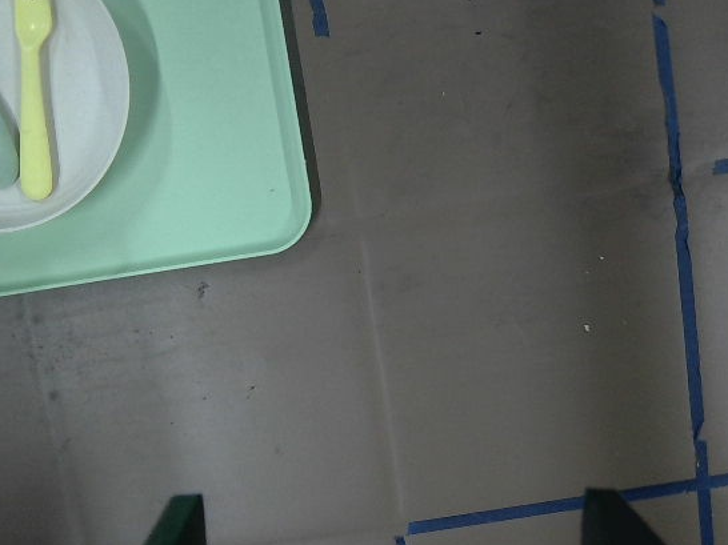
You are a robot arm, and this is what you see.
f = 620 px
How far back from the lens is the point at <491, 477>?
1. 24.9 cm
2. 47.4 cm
2
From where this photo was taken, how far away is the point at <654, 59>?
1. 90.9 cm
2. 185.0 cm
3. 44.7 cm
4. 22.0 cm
3
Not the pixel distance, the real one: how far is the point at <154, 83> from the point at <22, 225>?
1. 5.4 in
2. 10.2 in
1
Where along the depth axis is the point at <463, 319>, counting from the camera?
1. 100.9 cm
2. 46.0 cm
2
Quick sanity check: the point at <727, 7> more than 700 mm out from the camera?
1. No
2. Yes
1
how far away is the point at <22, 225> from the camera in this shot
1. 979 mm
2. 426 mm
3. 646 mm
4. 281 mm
2
